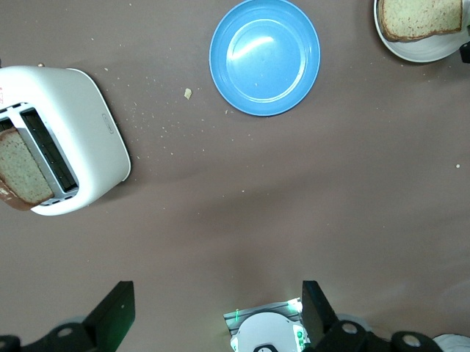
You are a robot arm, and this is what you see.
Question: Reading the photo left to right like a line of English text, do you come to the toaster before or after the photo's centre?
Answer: before

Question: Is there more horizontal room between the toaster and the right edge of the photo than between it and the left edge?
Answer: yes

